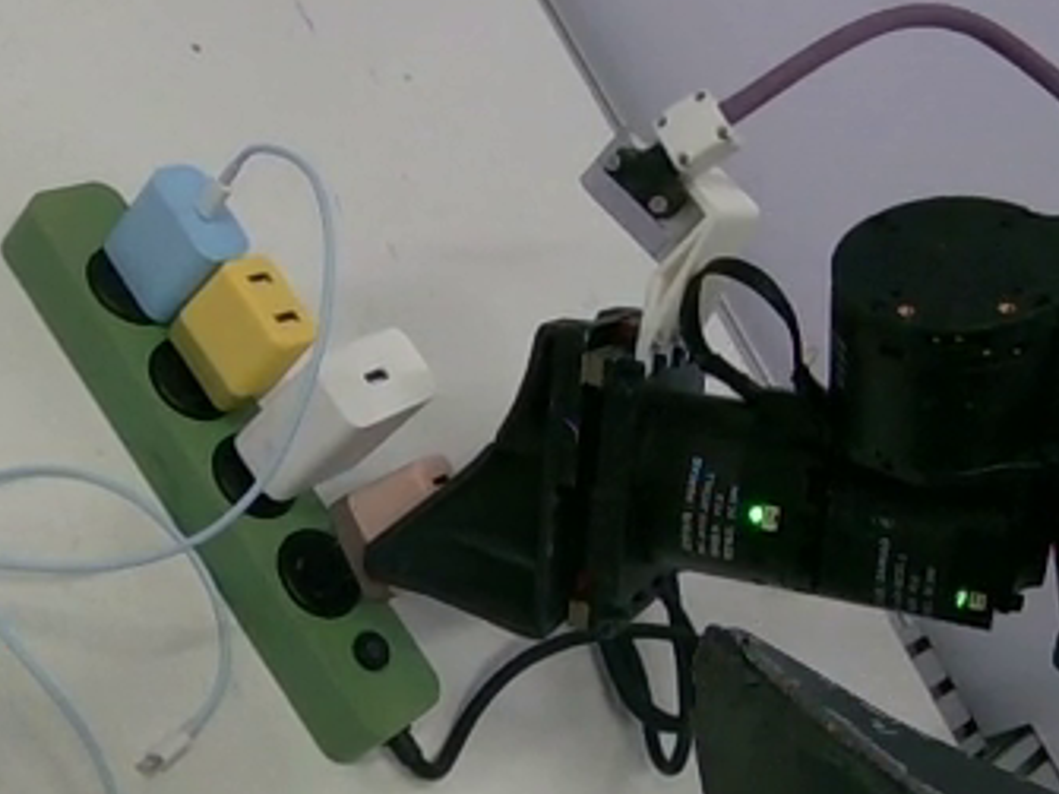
In a selfie-style mirrored version of this photo, is the green power strip on the left side? Answer: no
If a divider were set up midway between the blue plug near (169,248) and the green power strip, which compartment would the blue plug near (169,248) end up in, from the camera's view: left or right? Answer: left
For the yellow plug near (244,327) to come late in a sideways sweep across the picture, which side should the sweep start on, right or left? Answer: right
Which side of centre would the blue plug near (169,248) appear on in a copy of this photo wrongly mirrored left-to-right once, right or left? Answer: right
